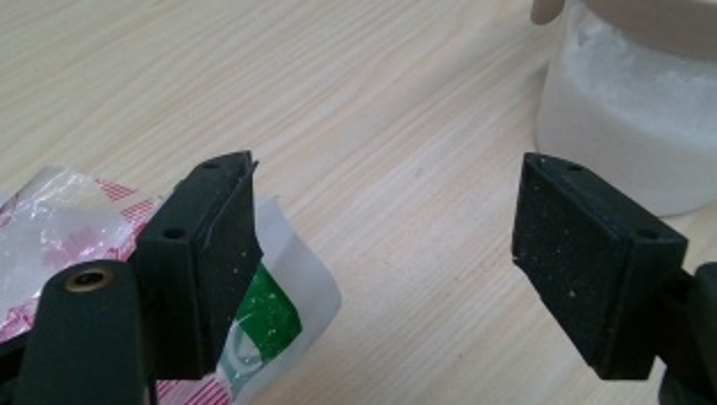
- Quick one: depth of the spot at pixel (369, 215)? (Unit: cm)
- 20.8 centimeters
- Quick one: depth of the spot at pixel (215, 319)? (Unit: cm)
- 7.5 centimeters
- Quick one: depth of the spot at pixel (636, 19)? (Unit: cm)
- 13.7 centimeters
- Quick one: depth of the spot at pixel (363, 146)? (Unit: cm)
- 23.0 centimeters
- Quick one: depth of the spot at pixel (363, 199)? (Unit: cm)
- 21.3 centimeters
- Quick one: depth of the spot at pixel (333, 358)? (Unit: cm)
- 17.4 centimeters
